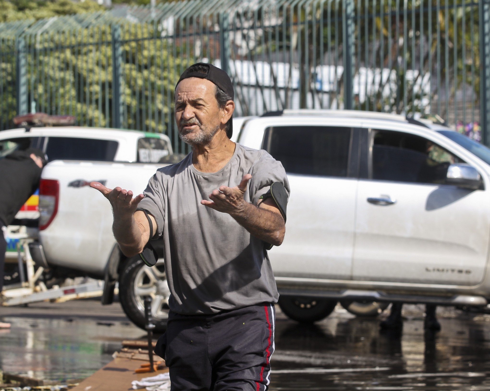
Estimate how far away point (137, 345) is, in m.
10.224
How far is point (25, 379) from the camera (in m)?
9.155
